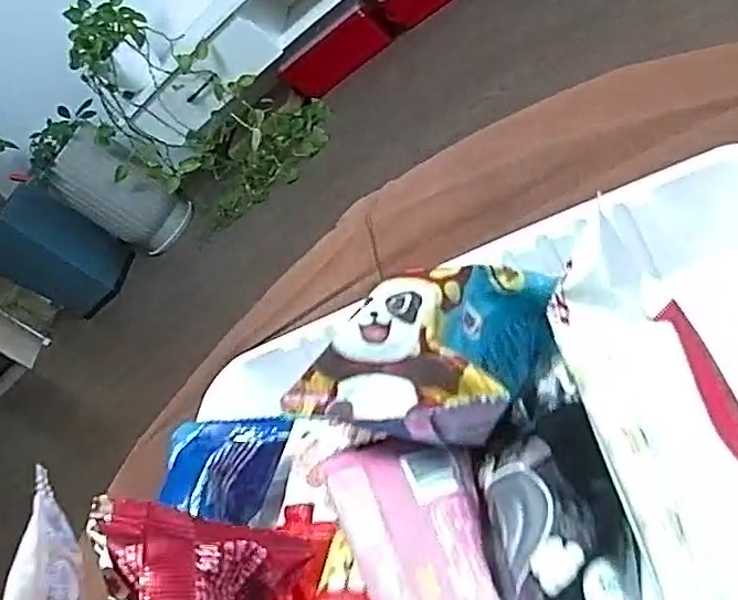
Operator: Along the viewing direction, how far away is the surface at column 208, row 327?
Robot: 1.68 m.
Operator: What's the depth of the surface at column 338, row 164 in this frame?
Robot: 1.65 m.
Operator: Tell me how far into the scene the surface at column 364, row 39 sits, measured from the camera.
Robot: 1.83 m.
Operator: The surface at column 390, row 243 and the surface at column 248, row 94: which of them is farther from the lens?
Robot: The surface at column 248, row 94.
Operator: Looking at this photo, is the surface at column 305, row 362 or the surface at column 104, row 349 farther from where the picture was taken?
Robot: The surface at column 104, row 349.
